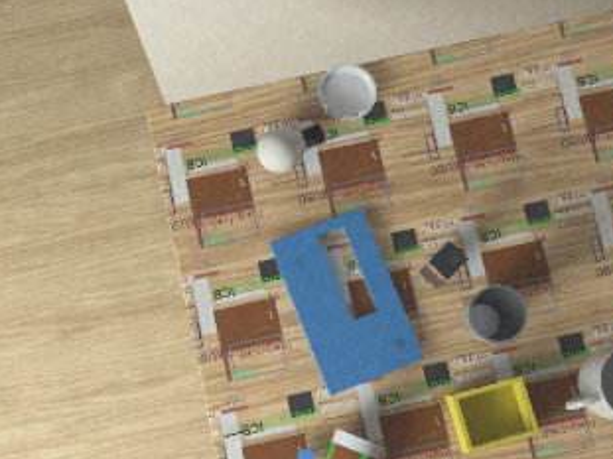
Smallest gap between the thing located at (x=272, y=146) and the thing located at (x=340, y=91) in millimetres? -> Around 23 mm.
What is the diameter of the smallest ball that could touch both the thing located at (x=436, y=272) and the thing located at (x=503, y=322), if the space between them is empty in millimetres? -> Around 34 mm.
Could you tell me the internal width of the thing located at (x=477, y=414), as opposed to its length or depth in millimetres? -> Around 57 mm.
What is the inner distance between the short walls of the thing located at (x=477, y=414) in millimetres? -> Around 73 mm.
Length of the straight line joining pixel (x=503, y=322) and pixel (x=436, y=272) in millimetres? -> Around 111 mm.
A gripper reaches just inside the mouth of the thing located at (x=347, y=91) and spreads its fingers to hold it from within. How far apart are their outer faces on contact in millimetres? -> Around 65 mm.
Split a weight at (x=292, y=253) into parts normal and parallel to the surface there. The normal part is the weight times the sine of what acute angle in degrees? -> Around 88°.
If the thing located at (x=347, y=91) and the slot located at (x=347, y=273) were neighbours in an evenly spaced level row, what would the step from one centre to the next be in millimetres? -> Around 225 mm.
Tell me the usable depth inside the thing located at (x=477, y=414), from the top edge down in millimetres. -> Around 33 mm.
